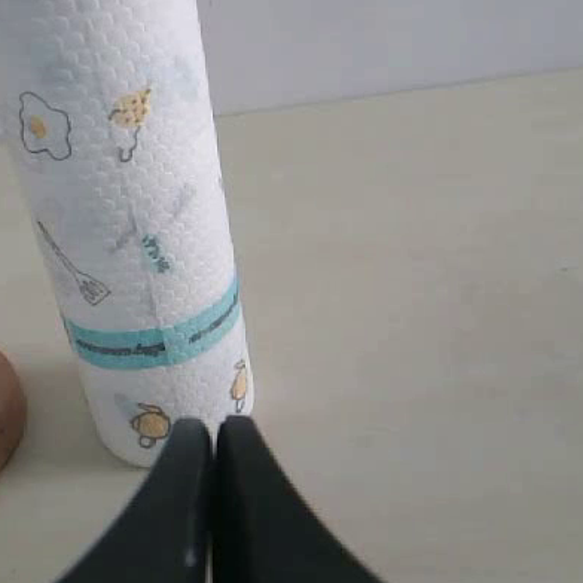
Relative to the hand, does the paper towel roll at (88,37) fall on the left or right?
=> Hmm, left.
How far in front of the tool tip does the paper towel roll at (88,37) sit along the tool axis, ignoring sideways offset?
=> Estimated 14.6 cm.
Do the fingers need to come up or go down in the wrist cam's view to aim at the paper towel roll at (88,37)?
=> Go up to aim at the paper towel roll at (88,37).
